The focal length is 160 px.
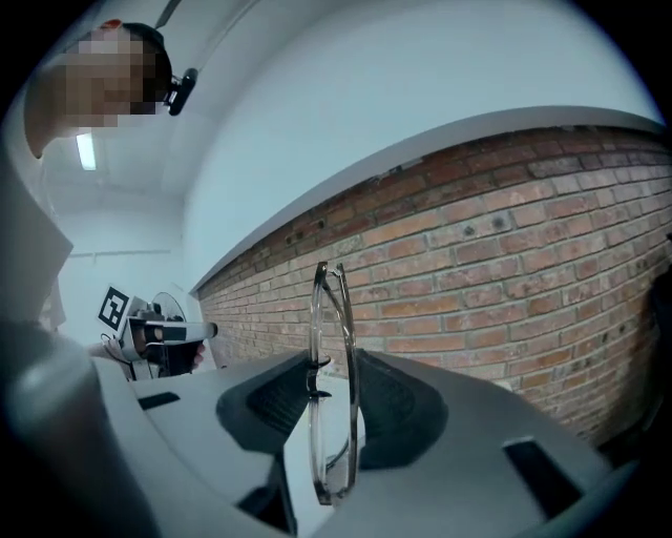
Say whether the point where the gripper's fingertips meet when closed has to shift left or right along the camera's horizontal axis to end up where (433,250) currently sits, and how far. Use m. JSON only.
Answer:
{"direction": "right", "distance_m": 0.269}

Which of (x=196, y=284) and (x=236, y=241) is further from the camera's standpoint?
(x=196, y=284)

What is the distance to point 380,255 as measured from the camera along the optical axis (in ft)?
1.541

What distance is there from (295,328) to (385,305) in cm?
44.3

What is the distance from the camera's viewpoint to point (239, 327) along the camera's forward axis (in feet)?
3.504

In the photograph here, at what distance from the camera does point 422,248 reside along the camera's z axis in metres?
0.402

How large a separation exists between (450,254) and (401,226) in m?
0.157

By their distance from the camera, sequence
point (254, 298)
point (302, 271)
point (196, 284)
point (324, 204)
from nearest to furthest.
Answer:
point (324, 204), point (302, 271), point (254, 298), point (196, 284)

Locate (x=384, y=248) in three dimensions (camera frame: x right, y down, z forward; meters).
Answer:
(0.147, -0.068, 0.462)

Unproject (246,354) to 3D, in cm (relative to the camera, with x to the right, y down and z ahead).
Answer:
(-70.3, 65.5, 106.8)

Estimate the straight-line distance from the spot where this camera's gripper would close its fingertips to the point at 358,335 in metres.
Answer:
0.460

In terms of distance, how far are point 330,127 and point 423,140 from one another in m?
0.277

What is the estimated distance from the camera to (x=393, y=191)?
17.04 inches

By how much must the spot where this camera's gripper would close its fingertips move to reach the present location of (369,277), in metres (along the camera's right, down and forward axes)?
(0.112, -0.032, 0.388)

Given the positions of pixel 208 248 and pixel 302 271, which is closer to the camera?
pixel 302 271

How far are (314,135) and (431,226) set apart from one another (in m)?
0.456

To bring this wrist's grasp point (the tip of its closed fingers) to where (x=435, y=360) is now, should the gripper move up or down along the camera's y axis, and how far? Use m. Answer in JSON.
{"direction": "down", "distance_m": 0.212}

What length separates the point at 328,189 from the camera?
1.479 feet

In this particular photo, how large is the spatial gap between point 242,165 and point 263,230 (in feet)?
1.372

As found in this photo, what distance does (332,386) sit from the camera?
20.98 inches

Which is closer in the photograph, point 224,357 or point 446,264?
point 446,264

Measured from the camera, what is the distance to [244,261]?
938 mm

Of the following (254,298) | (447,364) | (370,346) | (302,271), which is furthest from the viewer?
(254,298)

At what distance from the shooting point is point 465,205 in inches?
12.95

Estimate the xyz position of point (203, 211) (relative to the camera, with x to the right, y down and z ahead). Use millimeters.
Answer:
(-1080, -486, 1027)

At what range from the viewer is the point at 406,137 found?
0.911 ft

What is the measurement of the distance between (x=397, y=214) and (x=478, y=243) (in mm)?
233
